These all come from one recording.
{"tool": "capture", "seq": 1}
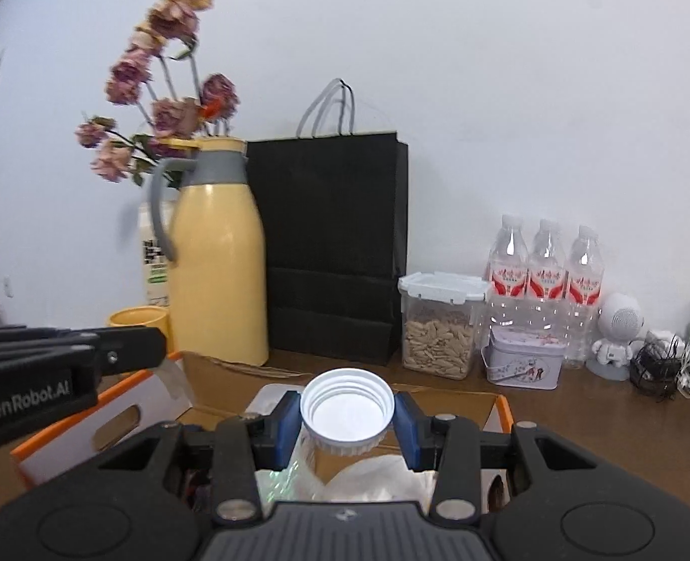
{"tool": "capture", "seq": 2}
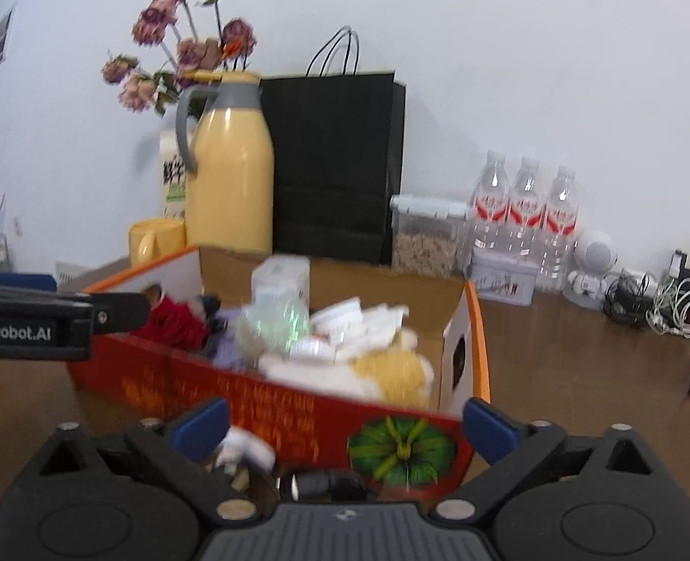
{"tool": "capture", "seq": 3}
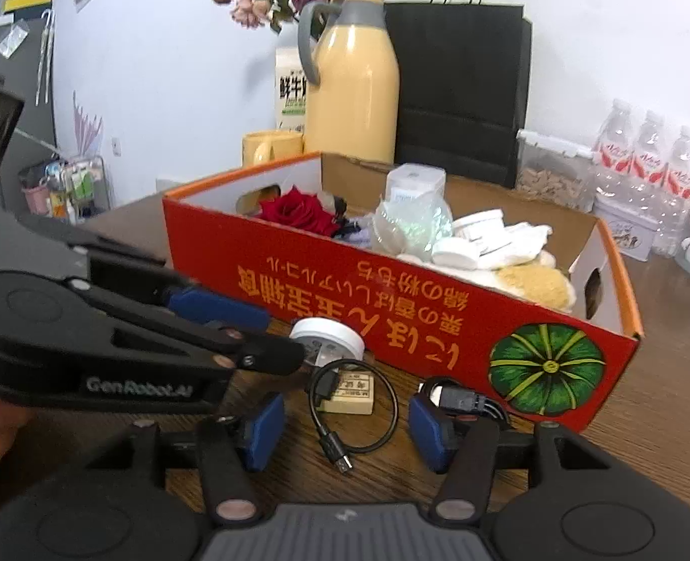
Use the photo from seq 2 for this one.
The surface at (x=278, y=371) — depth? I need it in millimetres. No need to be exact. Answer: 242 mm, roughly.
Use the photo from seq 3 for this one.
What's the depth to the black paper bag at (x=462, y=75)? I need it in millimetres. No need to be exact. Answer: Somewhere near 504 mm.
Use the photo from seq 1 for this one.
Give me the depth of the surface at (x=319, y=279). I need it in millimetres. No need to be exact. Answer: Looks like 554 mm.
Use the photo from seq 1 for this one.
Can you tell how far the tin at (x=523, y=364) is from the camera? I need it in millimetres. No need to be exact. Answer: 455 mm.
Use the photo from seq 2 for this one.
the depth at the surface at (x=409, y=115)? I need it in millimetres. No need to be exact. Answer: 637 mm or so.
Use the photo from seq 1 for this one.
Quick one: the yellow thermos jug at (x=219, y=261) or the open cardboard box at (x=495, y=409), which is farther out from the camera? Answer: The yellow thermos jug lies farther out.
